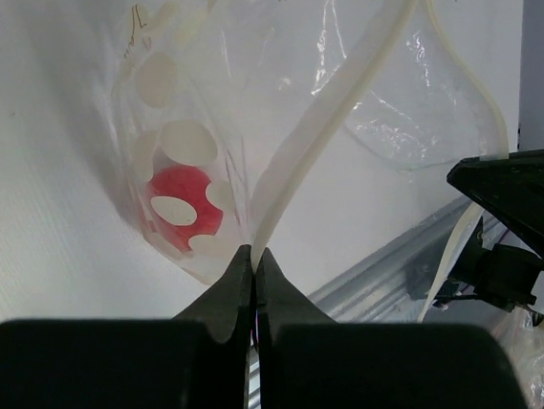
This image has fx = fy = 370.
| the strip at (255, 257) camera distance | 12.4 cm |
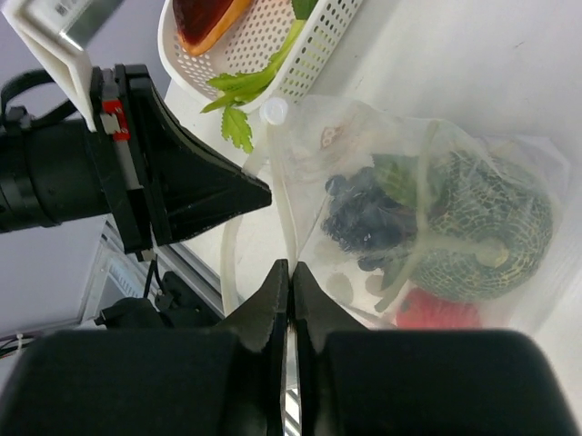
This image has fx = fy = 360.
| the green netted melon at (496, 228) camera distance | 32.4 cm |
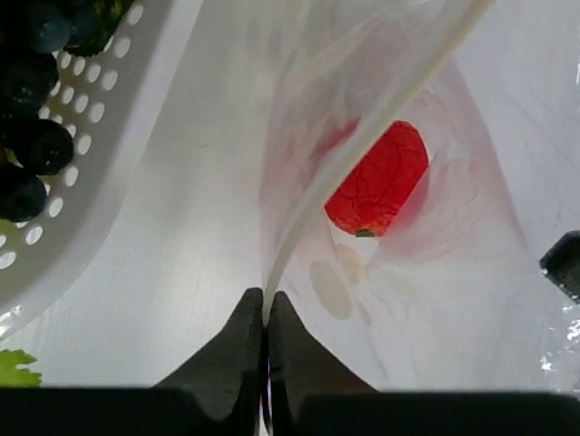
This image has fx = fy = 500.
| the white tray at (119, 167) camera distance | 15.8 cm |
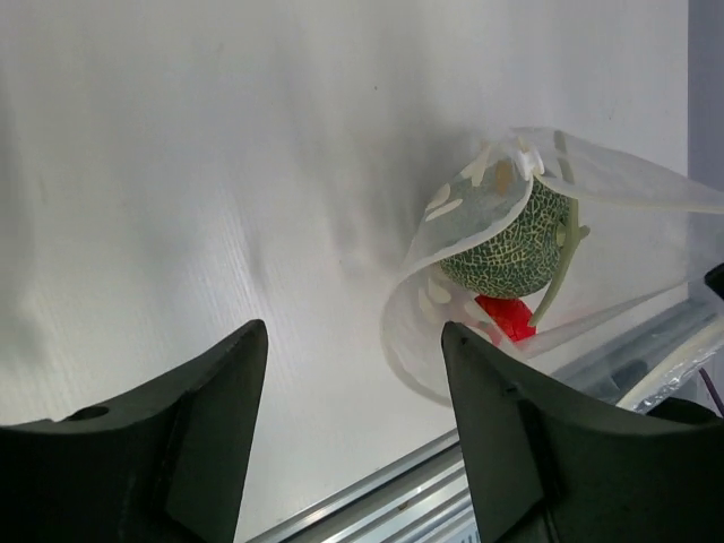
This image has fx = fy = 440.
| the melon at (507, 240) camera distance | 31.8 cm |
